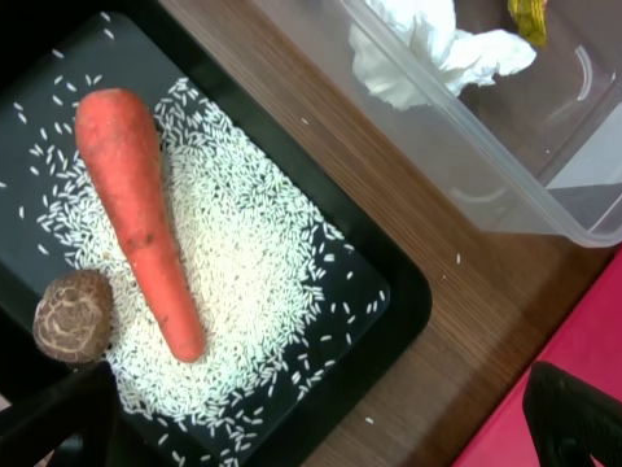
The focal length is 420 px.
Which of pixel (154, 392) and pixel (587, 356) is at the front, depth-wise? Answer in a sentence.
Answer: Pretty sure it's pixel (154, 392).
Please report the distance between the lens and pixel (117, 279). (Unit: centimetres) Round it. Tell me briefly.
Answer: Somewhere near 24 centimetres.
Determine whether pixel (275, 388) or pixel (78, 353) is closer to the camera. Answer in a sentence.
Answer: Pixel (78, 353) is closer to the camera.
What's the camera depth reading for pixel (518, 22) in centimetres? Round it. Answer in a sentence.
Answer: I'd say 26 centimetres.
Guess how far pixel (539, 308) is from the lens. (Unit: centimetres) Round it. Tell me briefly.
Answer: 28 centimetres from the camera.
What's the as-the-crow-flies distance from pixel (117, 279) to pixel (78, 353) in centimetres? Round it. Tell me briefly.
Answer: About 4 centimetres.
